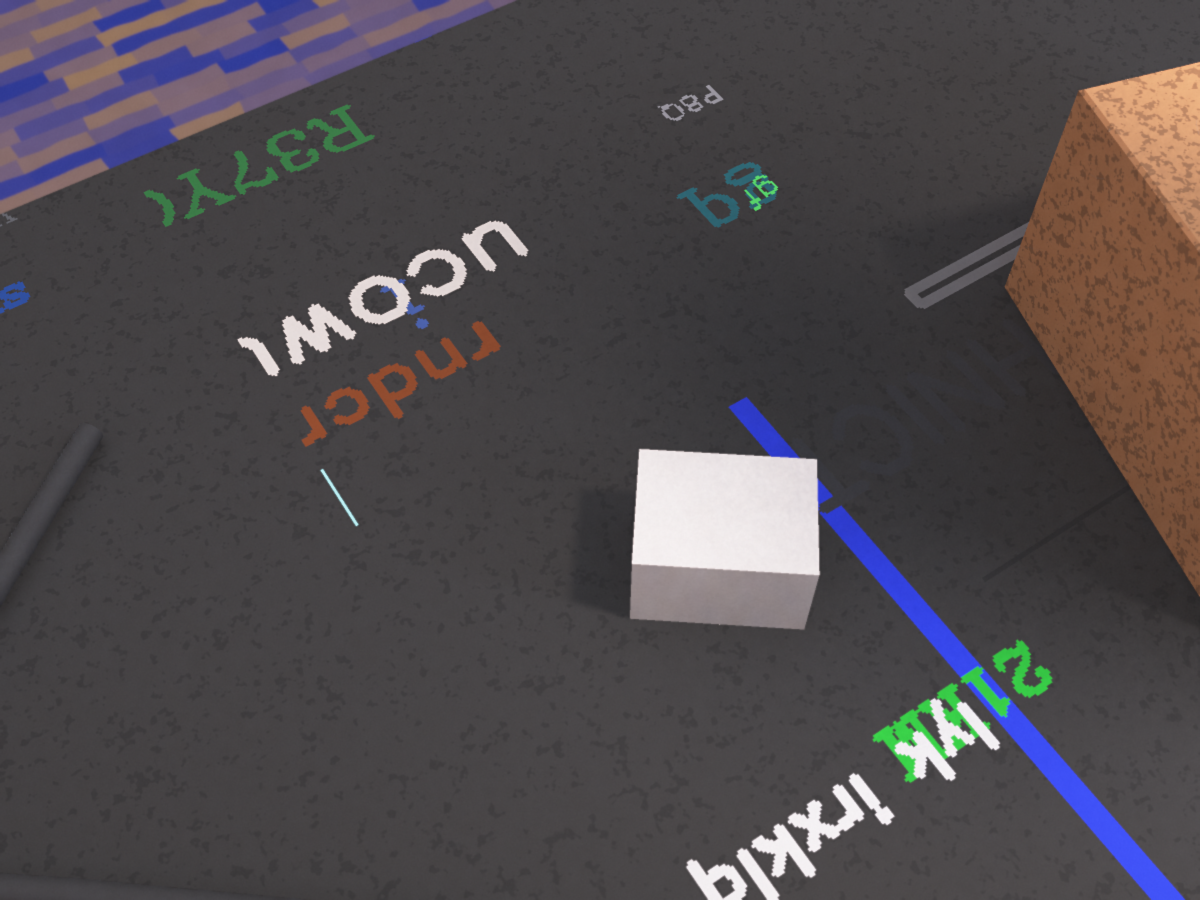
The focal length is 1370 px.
From this vantage point, how far off is the spot at (1032, 330) (centimeters)?

34.7 cm

How far is the block at (725, 539) from me, looking through this camera (centimeters)?

28.6 cm

depth of the spot at (749, 441)
Answer in centimeters.

33.0 cm

What distance separates the spot at (564, 675) from the camera (centimeters)?

29.6 cm

How far away from the viewer does the spot at (729, 593) sit (centimeters)?

29.1 cm

depth from camera for the spot at (688, 493)
Answer in centimeters.

29.2 cm

If I'm looking through this camera, how far away is the spot at (225, 898) (centimeters)?

26.4 cm

